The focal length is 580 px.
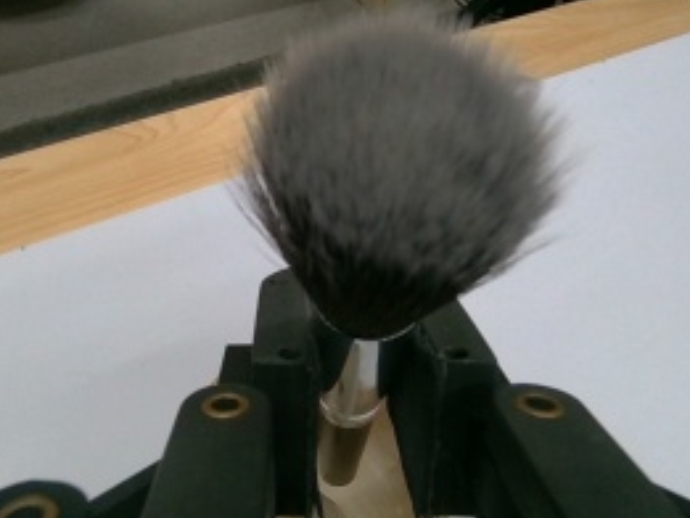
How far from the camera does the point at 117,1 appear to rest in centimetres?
155.8

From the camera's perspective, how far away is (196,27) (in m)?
1.52

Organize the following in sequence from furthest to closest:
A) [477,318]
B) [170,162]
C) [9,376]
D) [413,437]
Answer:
[170,162] → [477,318] → [9,376] → [413,437]

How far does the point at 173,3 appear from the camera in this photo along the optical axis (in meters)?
1.58

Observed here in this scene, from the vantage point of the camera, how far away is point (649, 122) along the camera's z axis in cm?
39.1

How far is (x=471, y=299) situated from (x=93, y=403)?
179 millimetres

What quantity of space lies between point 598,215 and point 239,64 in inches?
49.62

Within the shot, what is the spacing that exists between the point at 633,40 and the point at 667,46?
4.4 cm

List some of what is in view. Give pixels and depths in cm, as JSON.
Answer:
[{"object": "powder brush", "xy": [400, 186], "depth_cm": 6.4}]

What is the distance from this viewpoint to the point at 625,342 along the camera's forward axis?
0.28 metres

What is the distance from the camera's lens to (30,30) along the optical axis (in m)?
1.44

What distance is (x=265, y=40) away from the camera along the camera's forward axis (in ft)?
4.95

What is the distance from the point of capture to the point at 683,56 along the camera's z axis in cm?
44.7

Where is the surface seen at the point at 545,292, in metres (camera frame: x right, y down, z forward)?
(0.098, 0.017, 0.292)

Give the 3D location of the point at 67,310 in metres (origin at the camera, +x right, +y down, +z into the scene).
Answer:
(-0.128, 0.024, 0.253)

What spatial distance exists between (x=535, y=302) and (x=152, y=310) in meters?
0.18

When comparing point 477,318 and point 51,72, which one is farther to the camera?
point 51,72

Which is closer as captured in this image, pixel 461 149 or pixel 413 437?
pixel 461 149
